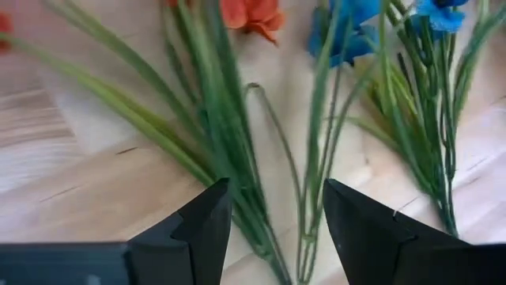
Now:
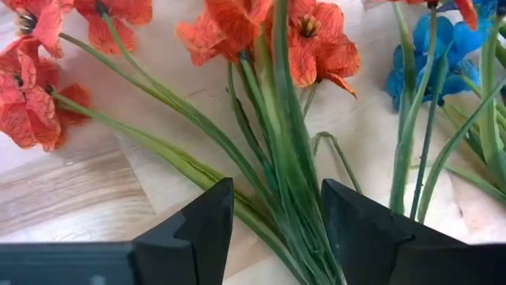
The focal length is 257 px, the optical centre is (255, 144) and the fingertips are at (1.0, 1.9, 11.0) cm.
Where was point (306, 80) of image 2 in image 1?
[235, 22]
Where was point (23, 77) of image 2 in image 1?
out of view
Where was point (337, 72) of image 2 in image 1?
[264, 23]
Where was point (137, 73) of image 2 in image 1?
[67, 8]
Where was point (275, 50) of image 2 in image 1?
out of view
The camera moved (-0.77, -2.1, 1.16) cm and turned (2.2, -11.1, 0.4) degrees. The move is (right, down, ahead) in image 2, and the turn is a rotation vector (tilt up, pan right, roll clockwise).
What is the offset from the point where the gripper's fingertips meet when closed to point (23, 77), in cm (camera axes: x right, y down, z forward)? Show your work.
Match in image 1: out of view, so can't triangulate
Estimated depth ≈ 9.2 cm
Right of the camera = (x - centre x) × depth / focal length = (23 - 255) × 9.2 / 257 = -8.3 cm
Down from the camera = (y - centre y) × depth / focal length = (77 - 144) × 9.2 / 257 = -2.4 cm
From the fingertips = (right, down, depth) - fingertips = (-8.3, -2.4, 9.2) - (1.0, 1.9, 11.0) = (-9.3, -4.3, -1.8) cm
Between the fingers? no
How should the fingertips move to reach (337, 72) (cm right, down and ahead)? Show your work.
Match in image 1: (264, 23)
Lens distortion: small
Without the rotation = (264, 23) rotated by (-2.2, 11.1, -0.4) degrees = (313, 32)
Parallax in y = 32 - 72 = -40 px
Pixels from centre = 32 - 144 = -112 px
Depth = (focal length × move down - pixels from centre × move ahead) / parallax = (257 × (-2.1) - (-112) × 1.16) / (-40) = (-539.7 - (-129.92)) / (-40) = -409.78 / (-40) = 10.2 cm
Right of the camera = (x - centre x) × depth / focal length = (337 - 255) × 10.2 / 257 = 3.3 cm
Down from the camera = (y - centre y) × depth / focal length = (72 - 144) × 10.2 / 257 = -2.9 cm
From the fingertips = (right, down, depth) - fingertips = (3.3, -2.9, 10.2) - (1.0, 1.9, 11.0) = (2.3, -4.8, -0.8) cm
Between the fingers? no
